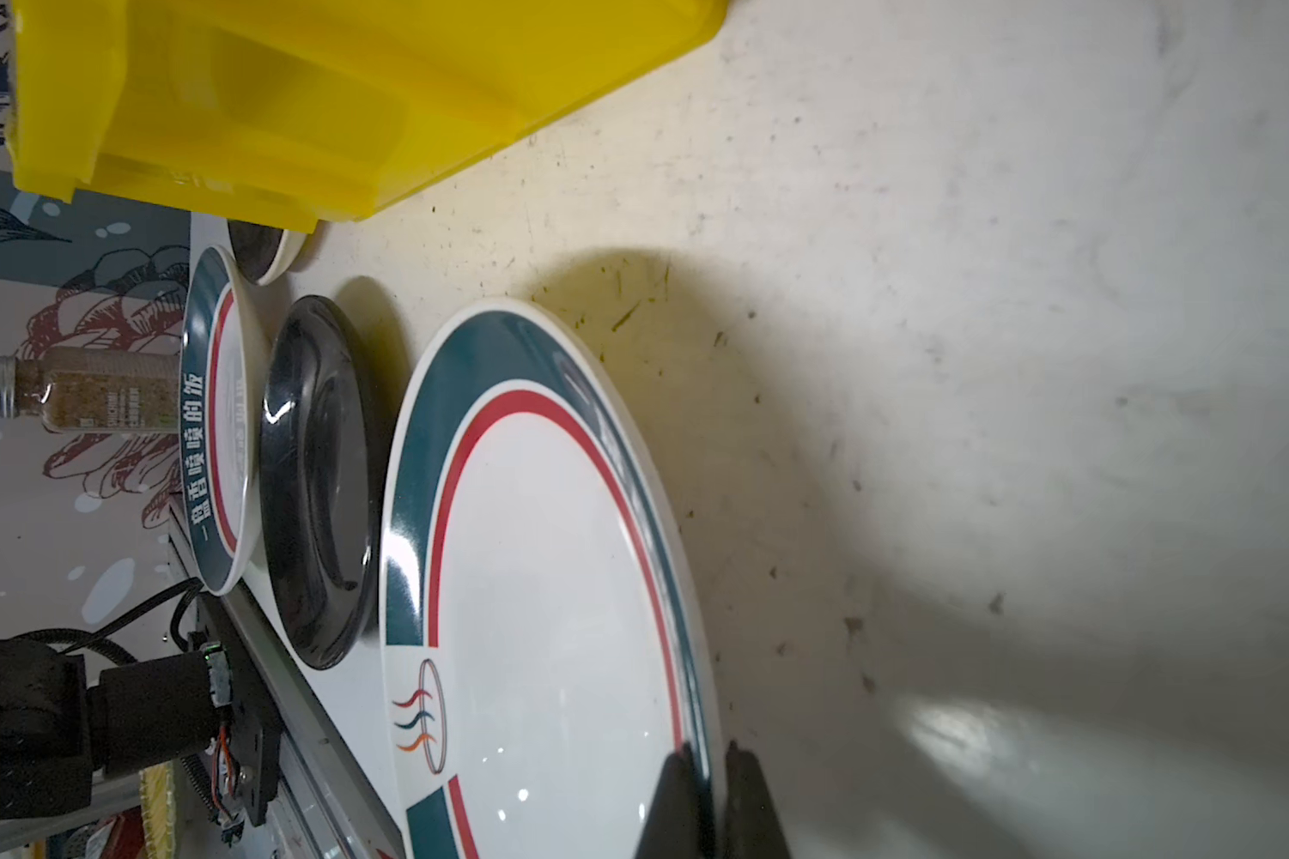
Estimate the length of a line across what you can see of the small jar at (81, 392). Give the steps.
Physical size ≈ 5.9 cm
Edge pixels: (81, 349), (81, 432)
Apparent size = 432 − 349 = 83 px
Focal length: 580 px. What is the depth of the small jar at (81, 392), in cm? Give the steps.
Depth = focal length × physical size ÷ apparent size = 580 × 5.9 ÷ 83 = 41.2 cm
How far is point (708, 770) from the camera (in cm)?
8.0
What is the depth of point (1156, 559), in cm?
7.4
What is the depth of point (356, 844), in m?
0.27
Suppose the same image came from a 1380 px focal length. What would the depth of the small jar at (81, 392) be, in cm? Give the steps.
Depth = focal length × physical size ÷ apparent size = 1380 × 5.9 ÷ 83 = 98.1 cm
